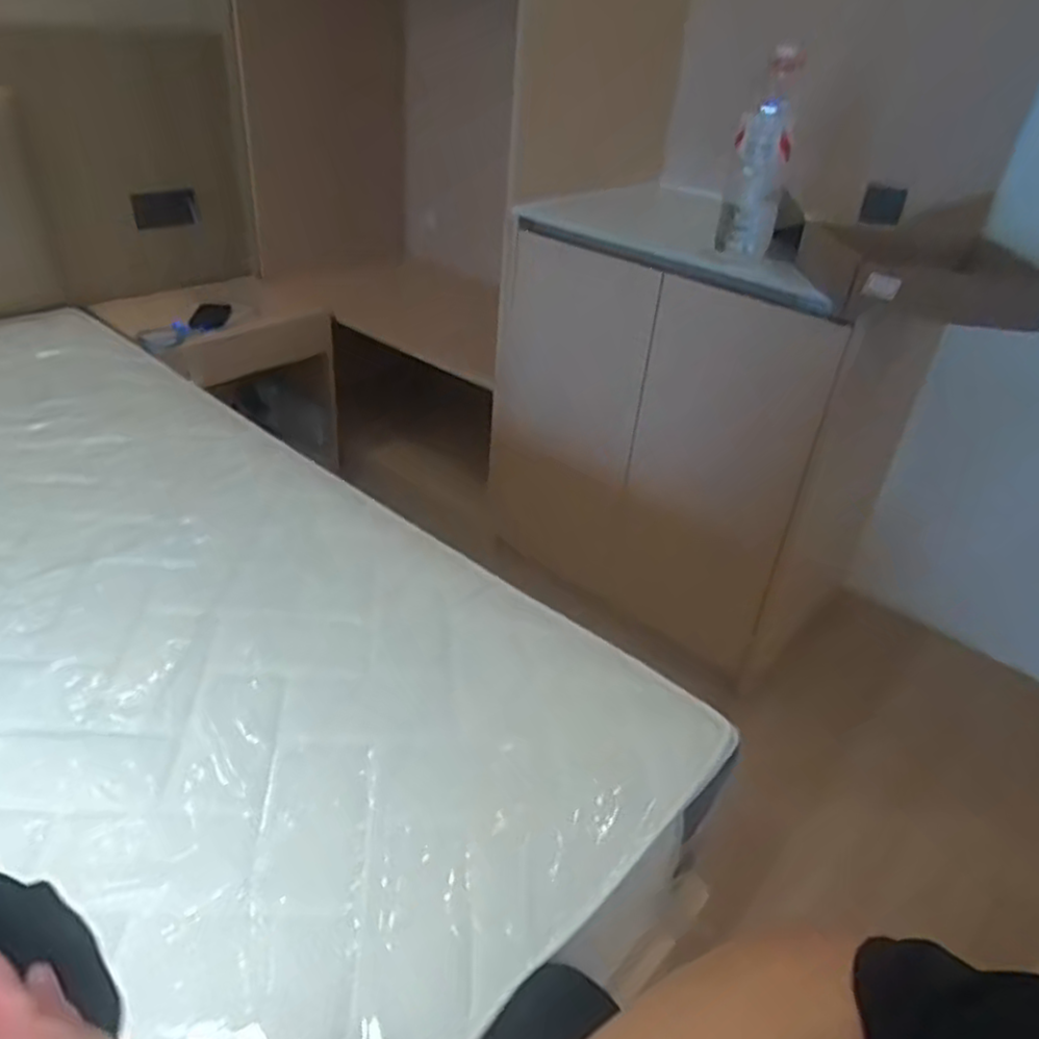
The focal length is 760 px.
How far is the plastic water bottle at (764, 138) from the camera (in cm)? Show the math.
Opposite edges: (785, 44), (738, 258)
Physical span ≈ 35.1 cm
Span in the image = √((785 - 738)² + (258 - 44)²) = 219 px
Distance = focal length × physical span / span in the image = 760 × 35.1 / 219 = 121.8 cm
